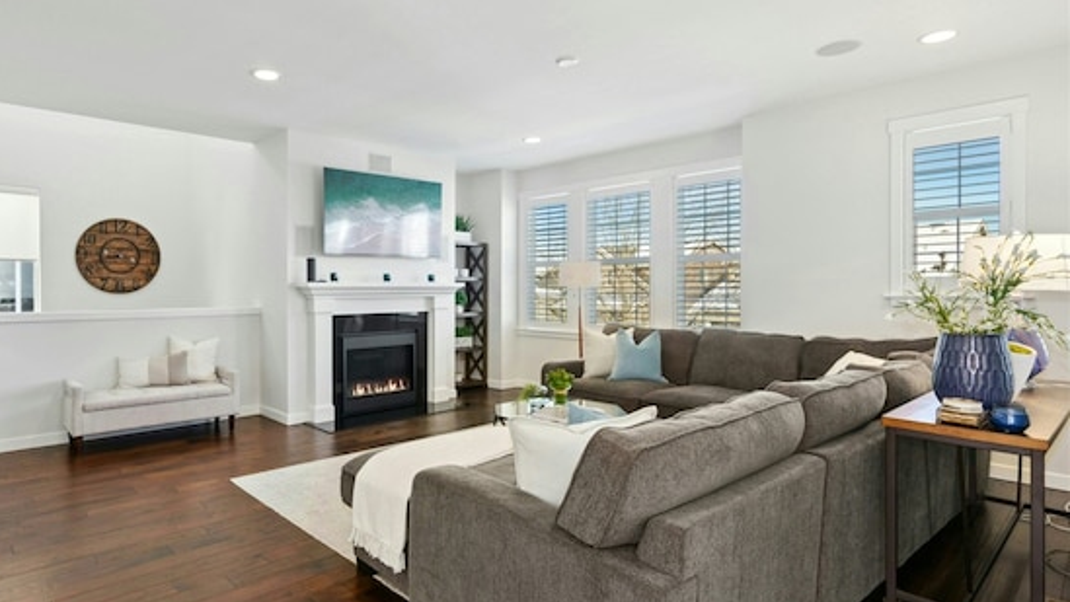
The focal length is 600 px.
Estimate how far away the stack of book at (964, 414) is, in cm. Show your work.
Edges: (937, 409), (986, 415)
True size ≈ 17.3 cm
Size in the image = sqrt((986 - 937)^2 + (415 - 409)^2) = 49 px
Depth = focal length * true size / size in the image = 600 * 17.3 / 49 = 211.8 cm
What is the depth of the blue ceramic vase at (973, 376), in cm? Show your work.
Edges: (932, 375), (1013, 375)
True size ≈ 29.3 cm
Size in the image = 1013 - 932 = 81 px
Depth = focal length * true size / size in the image = 600 * 29.3 / 81 = 217.0 cm
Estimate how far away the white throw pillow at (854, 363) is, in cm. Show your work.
Edges: (827, 370), (886, 362)
True size ≈ 37.1 cm
Size in the image = sqrt((886 - 827)^2 + (370 - 362)^2) = 60 px
Depth = focal length * true size / size in the image = 600 * 37.1 / 60 = 371.0 cm
